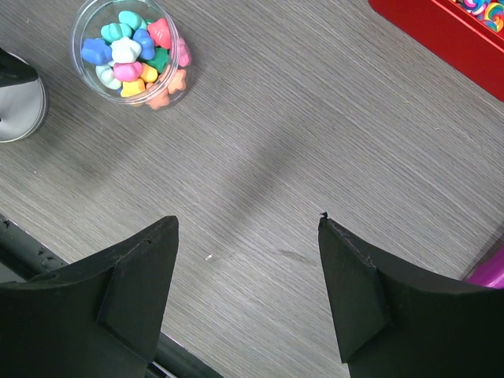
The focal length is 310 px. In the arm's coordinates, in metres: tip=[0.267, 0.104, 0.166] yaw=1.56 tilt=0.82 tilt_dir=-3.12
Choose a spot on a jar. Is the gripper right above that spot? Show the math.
Jar: pixel (87, 21)
Going straight down, the gripper lands at: (254, 198)
Offset right in the picture ≈ -0.132 m
Offset up in the picture ≈ 0.142 m
Picture right, in the arm's axes = (cos(yaw), sin(yaw)) = (cos(1.56), sin(1.56)) = (0.011, 1.000)
Picture up, in the arm's axes = (-sin(yaw), cos(yaw)) = (-1.000, 0.011)
Move = offset right × picture right + offset up × picture up = -0.132 × (0.011, 1.000) + 0.142 × (-1.000, 0.011) = (-0.143, -0.130) m
Goal = tip + move = (0.267, 0.104) + (-0.143, -0.130) = (0.124, -0.026) m
Length of the move = √((-0.143)² + (-0.130)²) = 0.193 m
Lined up (within 0.02 m)? 0.193 ≥ 0.02, so no
